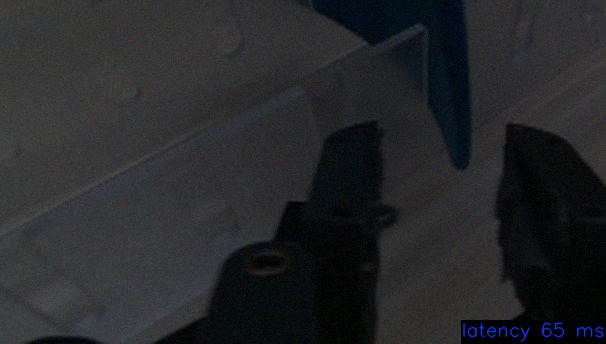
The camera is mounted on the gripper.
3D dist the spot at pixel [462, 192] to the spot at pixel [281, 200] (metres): 0.067
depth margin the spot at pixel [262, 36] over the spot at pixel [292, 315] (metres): 0.145
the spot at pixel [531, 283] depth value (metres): 0.081
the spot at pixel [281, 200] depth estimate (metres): 0.168
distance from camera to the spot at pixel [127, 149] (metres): 0.210
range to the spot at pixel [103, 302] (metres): 0.153
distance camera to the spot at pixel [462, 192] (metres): 0.197
